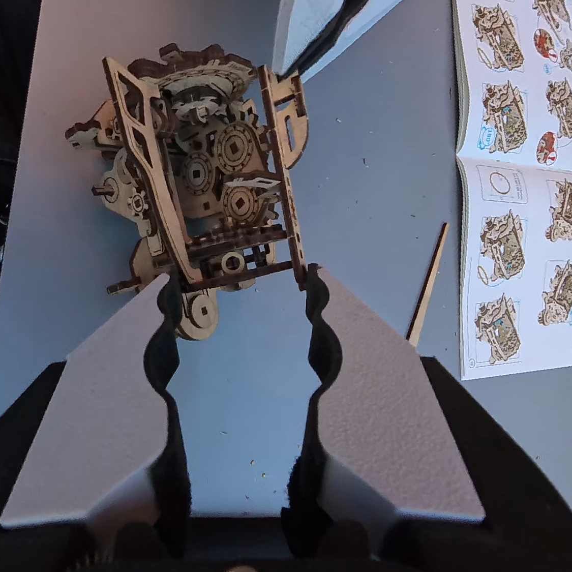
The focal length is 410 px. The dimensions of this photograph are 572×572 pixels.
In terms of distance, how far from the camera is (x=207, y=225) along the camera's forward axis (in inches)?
6.46

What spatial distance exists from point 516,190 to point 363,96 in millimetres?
133

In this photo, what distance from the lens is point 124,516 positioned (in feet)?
0.204

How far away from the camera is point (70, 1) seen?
0.612ft

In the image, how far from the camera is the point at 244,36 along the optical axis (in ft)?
0.743

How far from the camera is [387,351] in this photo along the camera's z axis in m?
0.098

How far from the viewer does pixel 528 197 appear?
31.4 centimetres

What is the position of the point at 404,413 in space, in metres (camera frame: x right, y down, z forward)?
(0.023, 0.025, 0.081)

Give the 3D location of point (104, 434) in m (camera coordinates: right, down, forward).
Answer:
(-0.034, 0.028, 0.071)

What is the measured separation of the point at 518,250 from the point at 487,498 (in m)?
0.284

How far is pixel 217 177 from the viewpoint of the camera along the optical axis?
0.154m

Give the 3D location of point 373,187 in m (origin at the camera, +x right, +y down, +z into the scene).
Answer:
(0.052, -0.059, 0.262)

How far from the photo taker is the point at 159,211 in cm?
13.5

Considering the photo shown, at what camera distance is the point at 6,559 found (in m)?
0.052

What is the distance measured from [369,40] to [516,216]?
156 millimetres
